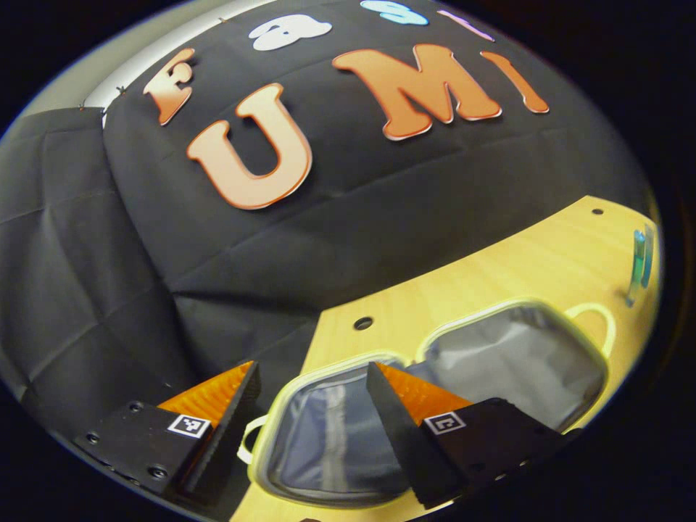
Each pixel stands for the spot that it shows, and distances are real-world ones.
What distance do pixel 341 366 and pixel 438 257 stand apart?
0.432 m

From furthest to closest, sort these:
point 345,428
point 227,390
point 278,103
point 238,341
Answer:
point 238,341
point 278,103
point 345,428
point 227,390

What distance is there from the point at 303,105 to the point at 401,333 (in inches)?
25.21

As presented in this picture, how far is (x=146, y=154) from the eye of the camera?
0.433 m

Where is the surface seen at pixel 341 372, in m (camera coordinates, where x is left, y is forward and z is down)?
(0.004, 0.367, 0.222)

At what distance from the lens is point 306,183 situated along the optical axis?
52.5cm

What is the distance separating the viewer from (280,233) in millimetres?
584

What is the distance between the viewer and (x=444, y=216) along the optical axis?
56.7 cm

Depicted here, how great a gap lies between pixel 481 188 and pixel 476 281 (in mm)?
280

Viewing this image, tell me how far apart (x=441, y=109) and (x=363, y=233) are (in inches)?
17.21

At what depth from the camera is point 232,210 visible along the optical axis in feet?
1.781

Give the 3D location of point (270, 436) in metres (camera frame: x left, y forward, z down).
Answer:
(0.100, 0.234, 0.297)

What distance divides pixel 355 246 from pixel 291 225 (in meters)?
0.177

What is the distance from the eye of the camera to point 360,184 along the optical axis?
20.90 inches

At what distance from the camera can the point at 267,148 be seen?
0.472 metres

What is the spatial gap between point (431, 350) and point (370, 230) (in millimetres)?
365

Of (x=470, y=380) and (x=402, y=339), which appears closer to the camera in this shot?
(x=470, y=380)

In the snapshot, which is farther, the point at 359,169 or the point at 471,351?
the point at 359,169

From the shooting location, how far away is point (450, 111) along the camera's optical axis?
43.2 cm

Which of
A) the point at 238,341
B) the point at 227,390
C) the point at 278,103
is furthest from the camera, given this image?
the point at 238,341

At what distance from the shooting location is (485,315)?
334 mm

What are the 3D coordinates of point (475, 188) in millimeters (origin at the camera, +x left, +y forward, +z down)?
(-349, 530, -216)

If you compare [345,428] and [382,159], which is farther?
[382,159]
